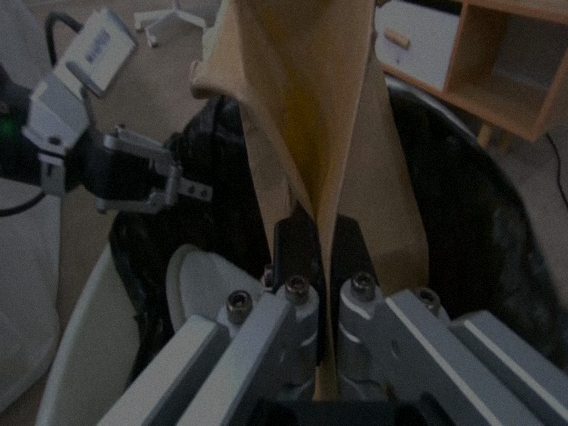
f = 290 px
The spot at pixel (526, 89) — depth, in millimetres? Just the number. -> 988
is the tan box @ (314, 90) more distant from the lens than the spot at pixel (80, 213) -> No
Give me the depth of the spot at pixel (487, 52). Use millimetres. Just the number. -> 1045
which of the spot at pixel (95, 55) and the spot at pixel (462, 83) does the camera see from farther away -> spot at pixel (462, 83)
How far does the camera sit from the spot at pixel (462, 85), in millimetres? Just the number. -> 1020
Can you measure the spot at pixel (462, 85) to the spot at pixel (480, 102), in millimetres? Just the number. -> 106
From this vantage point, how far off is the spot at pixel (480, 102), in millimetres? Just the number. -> 939
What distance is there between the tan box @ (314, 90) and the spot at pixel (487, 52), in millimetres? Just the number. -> 1232
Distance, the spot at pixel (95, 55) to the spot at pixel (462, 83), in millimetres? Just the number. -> 1165
